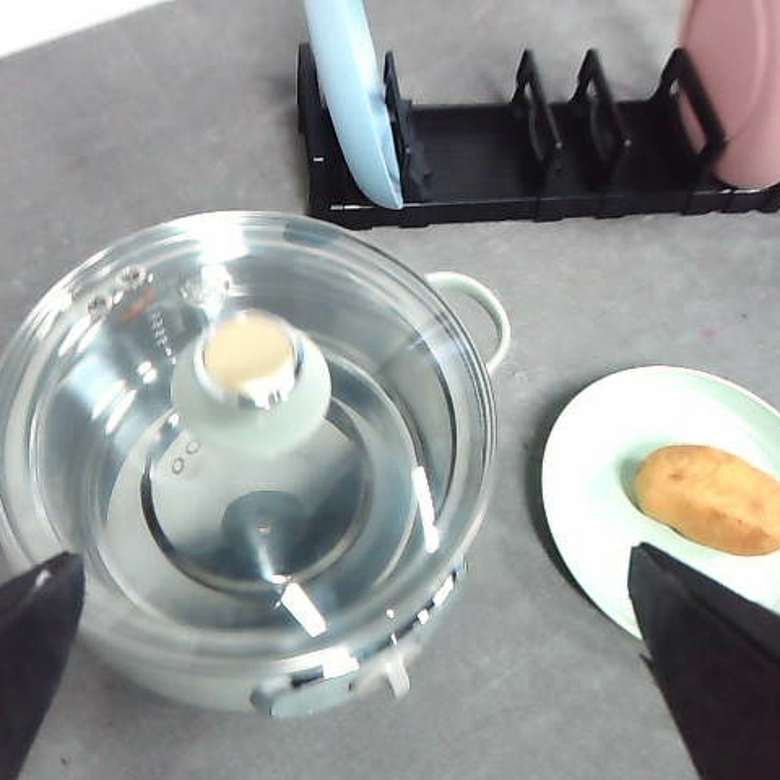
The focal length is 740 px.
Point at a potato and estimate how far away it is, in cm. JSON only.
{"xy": [701, 491], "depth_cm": 46.1}
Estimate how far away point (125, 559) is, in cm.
40.9
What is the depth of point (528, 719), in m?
0.438
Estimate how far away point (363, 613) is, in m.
0.331
